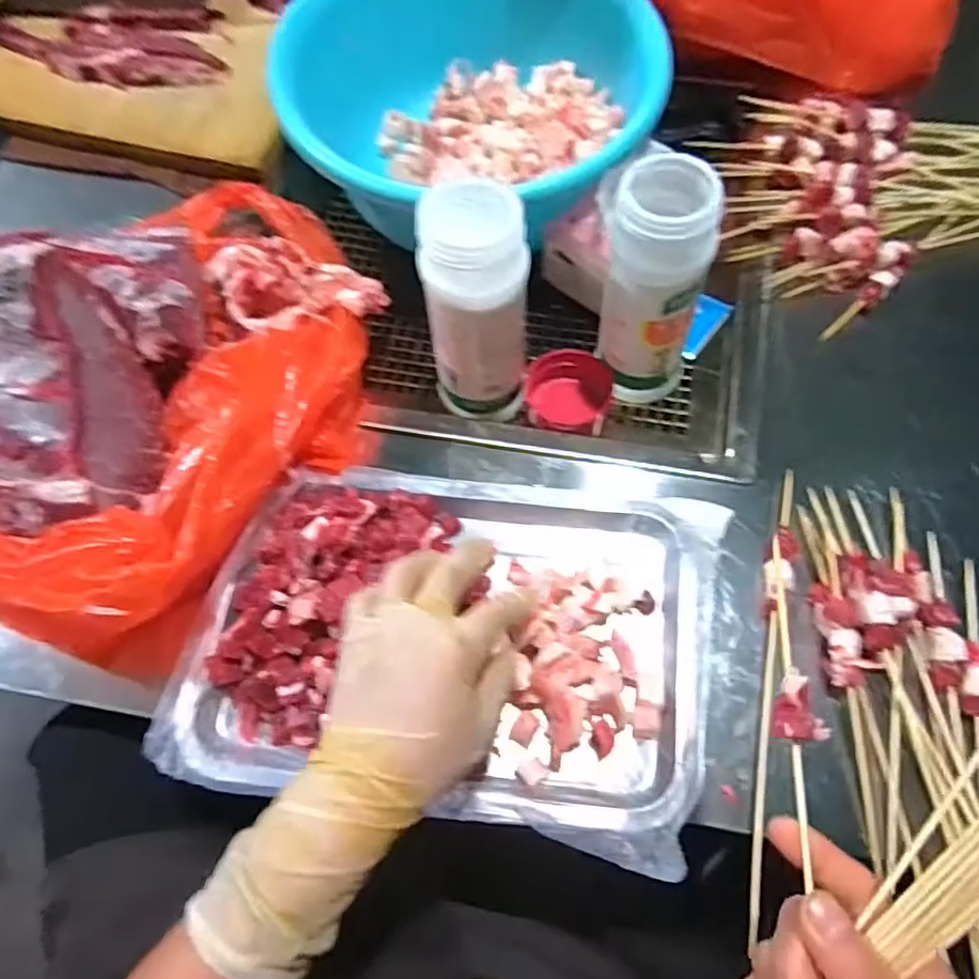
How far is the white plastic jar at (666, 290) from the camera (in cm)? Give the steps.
Endpoints: (674, 151), (636, 404)
Real size ~ 16.9 cm
Size in the image = sqrt((674 - 636)**2 + (404 - 151)**2) = 256 px
Focal length ~ 650 px
Depth = focal length * real size / size in the image = 650 * 16.9 / 256 = 42.9 cm
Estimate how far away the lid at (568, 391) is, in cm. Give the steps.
Endpoints: (523, 390), (613, 390)
Real size ~ 6.8 cm
Size in the image = 613 - 523 = 90 px
Depth = focal length * real size / size in the image = 650 * 6.8 / 90 = 49.1 cm
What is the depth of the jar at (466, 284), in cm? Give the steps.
Endpoints: (472, 177), (472, 418)
Real size ~ 15.6 cm
Size in the image = 418 - 177 = 241 px
Depth = focal length * real size / size in the image = 650 * 15.6 / 241 = 42.1 cm
